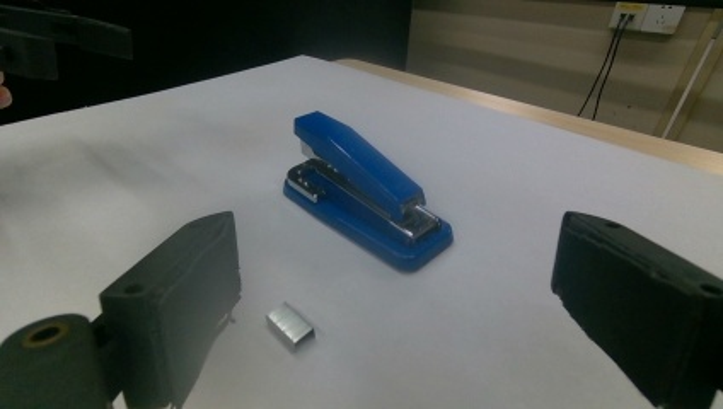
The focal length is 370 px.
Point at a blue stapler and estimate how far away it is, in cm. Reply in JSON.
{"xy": [347, 184], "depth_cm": 25.6}
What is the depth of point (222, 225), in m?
0.086
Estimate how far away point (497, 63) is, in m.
1.428
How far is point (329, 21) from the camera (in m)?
1.031
